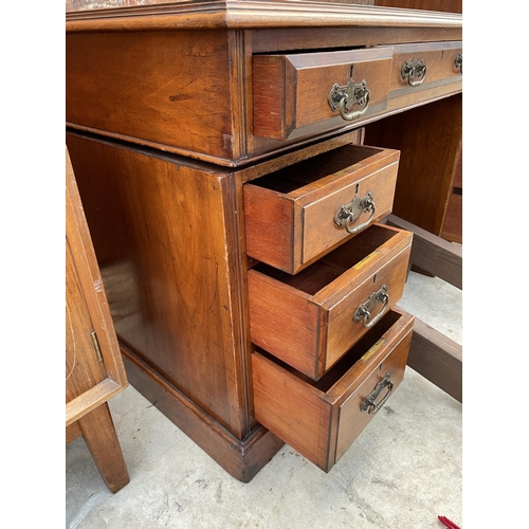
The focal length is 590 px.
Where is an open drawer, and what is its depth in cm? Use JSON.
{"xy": [334, 394], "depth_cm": 108.6}
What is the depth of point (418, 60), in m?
1.252
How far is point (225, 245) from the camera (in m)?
1.021
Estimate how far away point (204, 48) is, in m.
0.891
